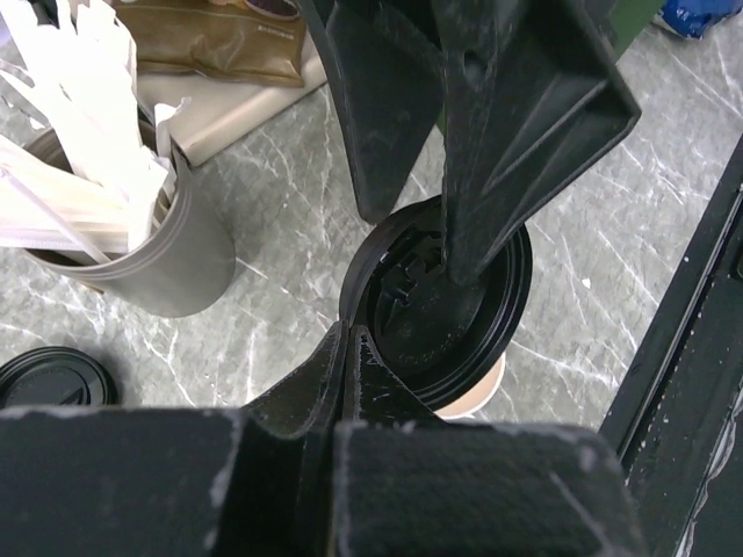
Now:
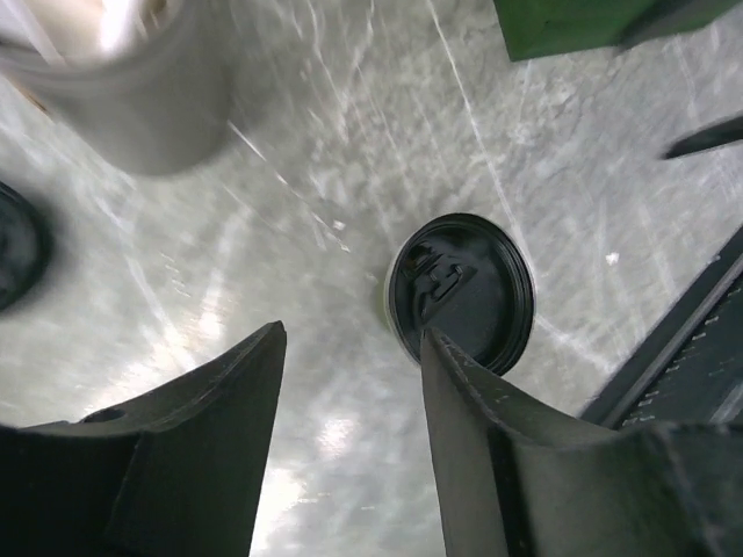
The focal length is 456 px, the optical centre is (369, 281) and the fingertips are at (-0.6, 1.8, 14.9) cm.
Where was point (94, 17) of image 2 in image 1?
[124, 228]
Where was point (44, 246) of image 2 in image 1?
[116, 392]
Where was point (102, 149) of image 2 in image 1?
[144, 305]
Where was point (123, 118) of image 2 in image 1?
[155, 282]
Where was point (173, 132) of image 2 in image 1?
[193, 280]
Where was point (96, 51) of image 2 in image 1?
[129, 247]
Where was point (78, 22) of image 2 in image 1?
[114, 233]
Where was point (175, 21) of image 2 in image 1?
[177, 209]
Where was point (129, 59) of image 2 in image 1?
[151, 245]
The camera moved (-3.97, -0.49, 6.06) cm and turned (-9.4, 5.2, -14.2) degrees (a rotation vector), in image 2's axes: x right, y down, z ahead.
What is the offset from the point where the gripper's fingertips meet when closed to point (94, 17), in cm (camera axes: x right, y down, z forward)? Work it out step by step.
In image 1: (124, 228)
Lens distortion: small
Without the rotation = (124, 228) rotated by (9.4, -5.2, 14.2) degrees = (88, 74)
Disparity in y = 74 − 17 = 57 px
Pixels from centre = 74 − 281 = -207 px
Depth = (focal length × move down − pixels from centre × move ahead) ÷ disparity = (456 × (-0.49) − (-207) × 6.06) ÷ 57 = (-223.44 − (-1254.42)) ÷ 57 = 1030.98 ÷ 57 = 18.1 cm
Right of the camera ≈ -11.1 cm
Down from the camera ≈ -10.6 cm
Offset = (right, down, depth) − fingertips = (-11.1, -10.6, 18.1) − (-0.6, 1.8, 14.9) = (-10.5, -12.4, 3.2) cm
If I closed now, would that point be between the fingertips? no
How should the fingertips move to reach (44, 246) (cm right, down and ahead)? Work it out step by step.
In image 1: (116, 392)
Lens distortion: small
Without the rotation = (116, 392) rotated by (9.4, -5.2, 14.2) degrees = (52, 247)
Disparity in x = 52 − 44 = 8 px, too small to triangulate
Estimated depth ≈ 29.6 cm
Right of the camera ≈ -21.4 cm
Down from the camera ≈ -2.3 cm
Offset = (right, down, depth) − fingertips = (-21.4, -2.3, 29.6) − (-0.6, 1.8, 14.9) = (-20.8, -4.1, 14.7) cm
If I closed now, would that point be between the fingertips? no
